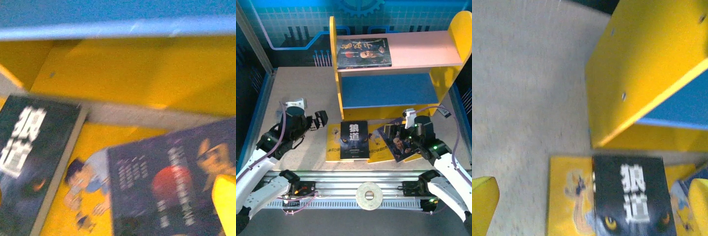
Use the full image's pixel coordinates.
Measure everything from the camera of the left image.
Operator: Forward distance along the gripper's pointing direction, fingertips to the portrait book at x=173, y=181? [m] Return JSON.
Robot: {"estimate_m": 0.081}
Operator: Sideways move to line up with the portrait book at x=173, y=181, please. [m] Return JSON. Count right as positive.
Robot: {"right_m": 0.065}
